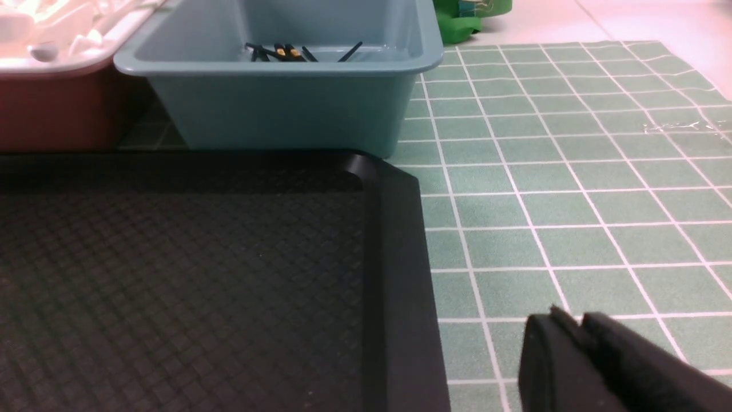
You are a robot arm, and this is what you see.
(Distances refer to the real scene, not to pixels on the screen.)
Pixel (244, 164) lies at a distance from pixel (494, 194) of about 7.5in.
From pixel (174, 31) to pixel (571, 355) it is 17.0in.
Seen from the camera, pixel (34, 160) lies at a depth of 15.5in.
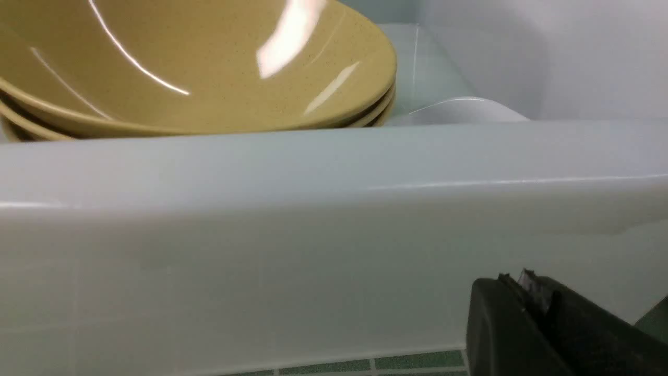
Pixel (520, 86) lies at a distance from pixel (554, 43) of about 1.9in.
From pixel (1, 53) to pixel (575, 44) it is 13.7in.
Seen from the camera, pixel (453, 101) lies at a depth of 13.5in.
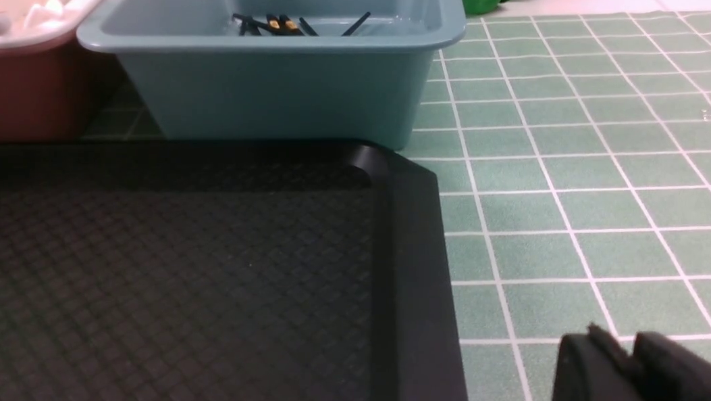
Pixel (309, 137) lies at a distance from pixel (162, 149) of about 3.7in.
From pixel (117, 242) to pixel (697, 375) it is 12.5in.
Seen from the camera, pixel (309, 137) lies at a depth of 16.1in.
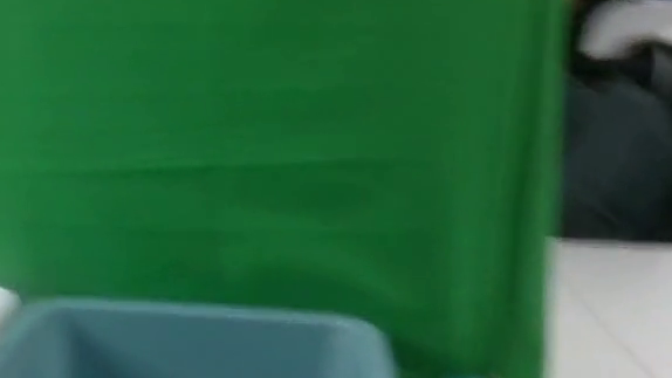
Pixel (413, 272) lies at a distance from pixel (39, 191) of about 9.7in.
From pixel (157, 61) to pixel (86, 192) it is 3.8in.
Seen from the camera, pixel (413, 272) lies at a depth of 27.0in.
